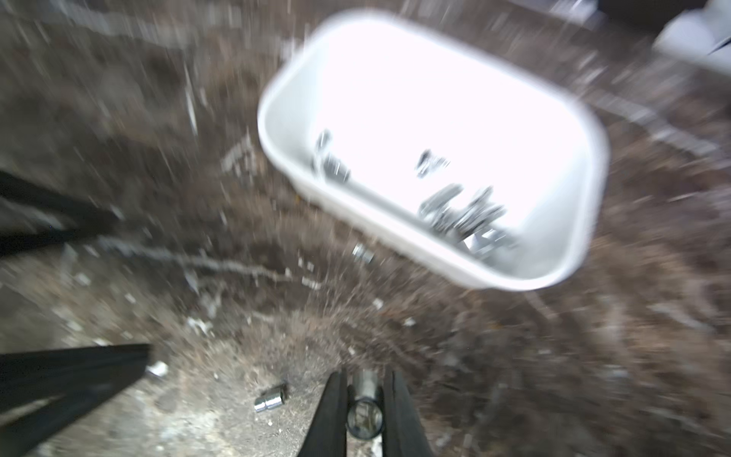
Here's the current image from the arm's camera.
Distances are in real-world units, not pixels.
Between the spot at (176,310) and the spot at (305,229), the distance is 11.6 cm.
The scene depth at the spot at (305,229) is 22.8 cm.
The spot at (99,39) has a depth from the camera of 29.9 cm.
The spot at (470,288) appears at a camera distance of 21.6 cm.
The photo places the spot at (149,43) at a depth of 29.8 cm.
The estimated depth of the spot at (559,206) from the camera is 20.6 cm.
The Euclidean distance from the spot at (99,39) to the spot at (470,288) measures 48.0 cm.
